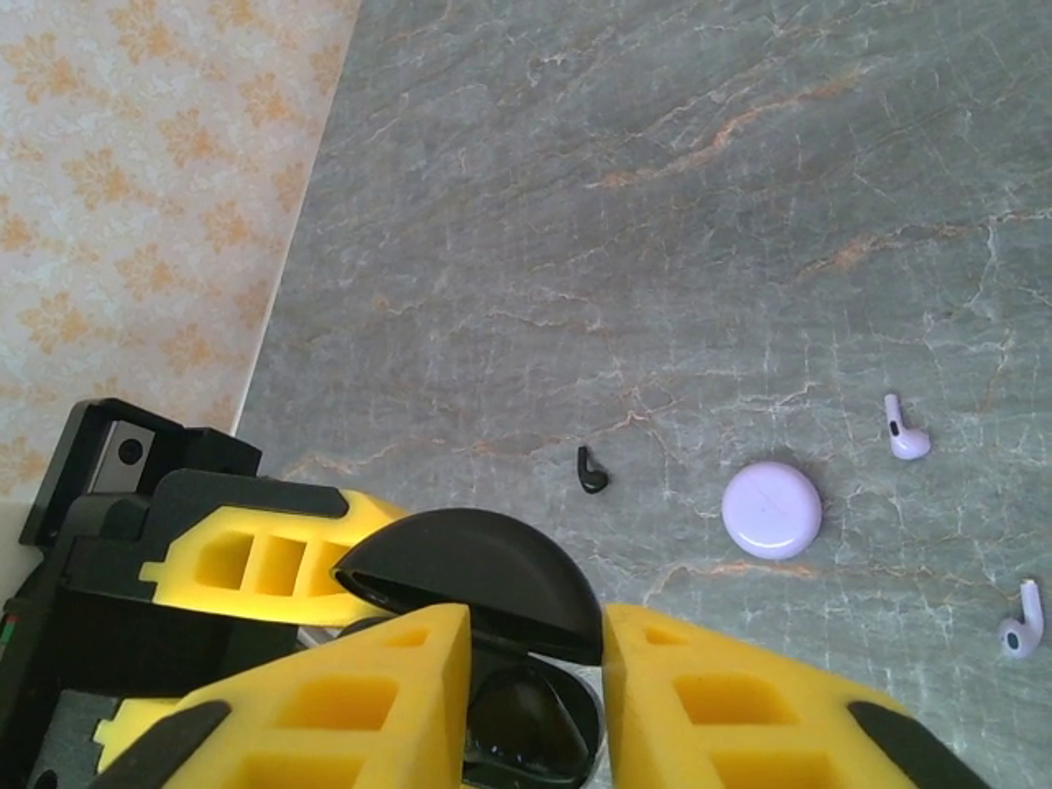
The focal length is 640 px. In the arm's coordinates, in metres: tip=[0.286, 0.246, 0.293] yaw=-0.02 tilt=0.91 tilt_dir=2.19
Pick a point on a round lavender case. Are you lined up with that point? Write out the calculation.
Round lavender case: at (771, 508)
Where the gripper would land if lowered straight down: (535, 630)
Offset right in the picture ≈ -0.044 m (as if seen from straight overhead; perspective puts the point's pixel right of the landing spot)
Offset up in the picture ≈ 0.029 m
Picture right, in the arm's axes = (cos(yaw), sin(yaw)) = (cos(-0.02), sin(-0.02)) = (1.000, -0.020)
Picture up, in the arm's axes = (-sin(yaw), cos(yaw)) = (0.020, 1.000)
Move = offset right * picture right + offset up * picture up = -0.044 * (1.000, -0.020) + 0.029 * (0.020, 1.000) = (-0.043, 0.030) m
Goal = tip + move = (0.286, 0.246) + (-0.043, 0.030) = (0.243, 0.276) m
Length of the move = sqrt((-0.043)^2 + 0.030^2) = 0.052 m
Lined up (within 0.02 m)? 0.052 >= 0.02, so no
